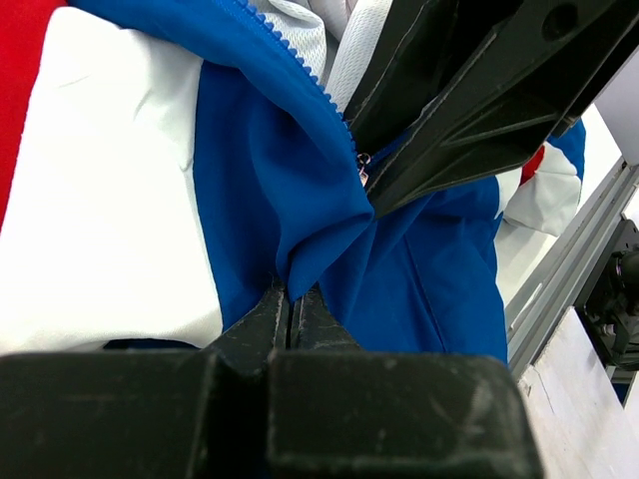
Estimate the camera's range to the spot at (145, 309). Reply in plain English.
=> I'd estimate 103 millimetres.
please estimate depth for the spot at (360, 301)
Reply in plain English.
=> Estimated at 200 millimetres.
Could you estimate how far the spot at (236, 52) is from the camera? Reply in plain English.
=> It's 112 millimetres away.
what is distance between the spot at (145, 309) and the spot at (360, 301)
Reply in plain English.
=> ~120 millimetres
What's the depth to the spot at (197, 245)? Reply in plain English.
=> 121 millimetres from the camera.
How far is the spot at (487, 268) from me, looking through this camera? Reply in plain English.
=> Roughly 239 millimetres from the viewpoint.
